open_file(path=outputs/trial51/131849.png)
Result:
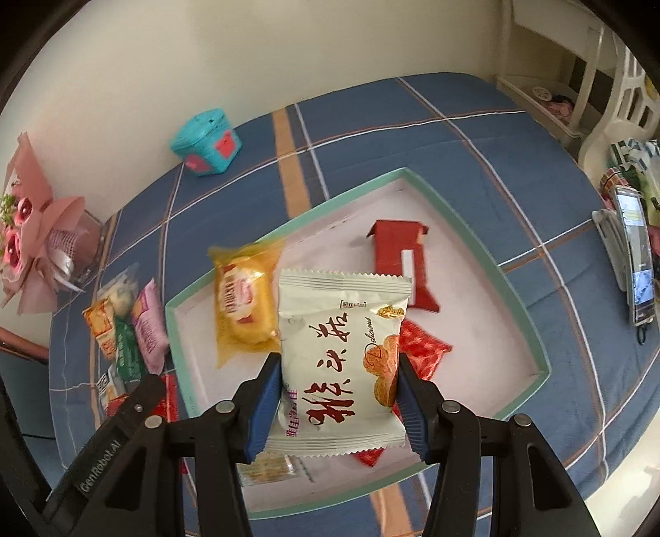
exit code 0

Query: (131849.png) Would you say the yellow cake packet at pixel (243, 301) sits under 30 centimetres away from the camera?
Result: yep
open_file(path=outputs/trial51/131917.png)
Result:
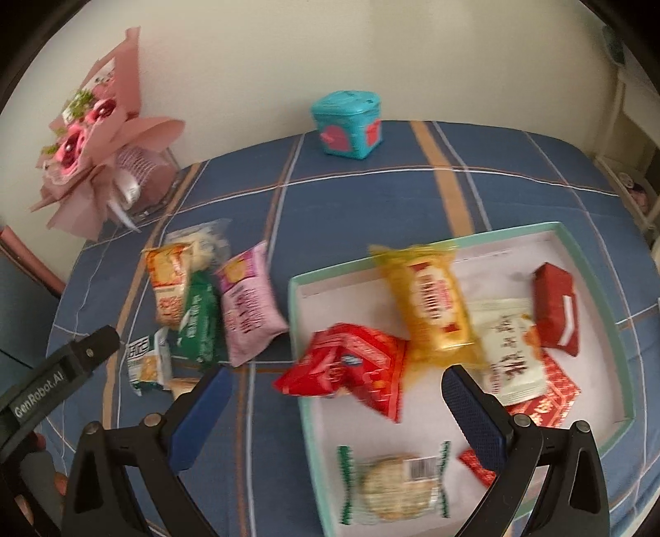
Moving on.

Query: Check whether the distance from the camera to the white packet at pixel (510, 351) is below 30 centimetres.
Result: yep
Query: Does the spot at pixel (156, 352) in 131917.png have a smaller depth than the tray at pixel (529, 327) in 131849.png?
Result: nope
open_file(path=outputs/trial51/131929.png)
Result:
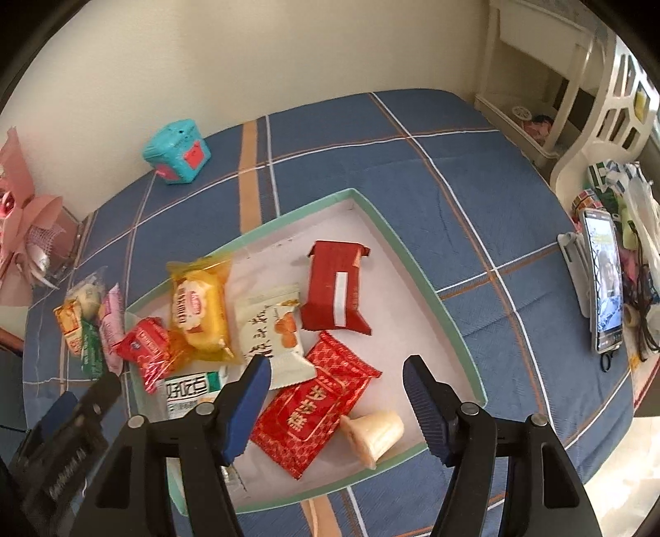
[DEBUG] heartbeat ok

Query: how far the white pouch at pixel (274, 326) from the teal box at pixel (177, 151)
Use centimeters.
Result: 29.4
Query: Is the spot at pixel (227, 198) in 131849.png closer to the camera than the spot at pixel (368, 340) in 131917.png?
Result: nope
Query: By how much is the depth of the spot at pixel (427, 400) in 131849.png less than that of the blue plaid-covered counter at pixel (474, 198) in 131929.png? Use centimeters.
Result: 17.3
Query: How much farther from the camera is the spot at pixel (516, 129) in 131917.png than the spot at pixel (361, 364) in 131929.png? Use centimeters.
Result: 13.0
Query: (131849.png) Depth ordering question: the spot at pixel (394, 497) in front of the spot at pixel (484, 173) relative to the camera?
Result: yep
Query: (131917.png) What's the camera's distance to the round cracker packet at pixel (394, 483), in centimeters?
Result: 12.6
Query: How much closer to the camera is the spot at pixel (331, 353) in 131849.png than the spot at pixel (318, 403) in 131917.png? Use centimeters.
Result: 7.6
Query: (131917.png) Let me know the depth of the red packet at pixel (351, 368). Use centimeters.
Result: 14.4
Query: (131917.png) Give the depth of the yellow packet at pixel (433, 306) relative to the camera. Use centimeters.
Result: 15.2
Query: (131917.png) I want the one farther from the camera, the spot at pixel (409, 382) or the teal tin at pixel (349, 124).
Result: teal tin at pixel (349, 124)
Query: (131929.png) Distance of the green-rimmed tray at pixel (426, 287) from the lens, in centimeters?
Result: 19.6
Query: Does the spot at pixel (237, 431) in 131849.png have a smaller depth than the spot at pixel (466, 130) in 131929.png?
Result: yep
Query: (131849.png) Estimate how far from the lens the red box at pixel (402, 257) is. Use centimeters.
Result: 19.3
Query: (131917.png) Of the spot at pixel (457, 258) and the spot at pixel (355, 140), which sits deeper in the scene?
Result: spot at pixel (355, 140)
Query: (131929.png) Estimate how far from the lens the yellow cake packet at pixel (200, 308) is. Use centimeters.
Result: 19.0
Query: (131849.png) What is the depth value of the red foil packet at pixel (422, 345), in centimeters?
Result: 18.2
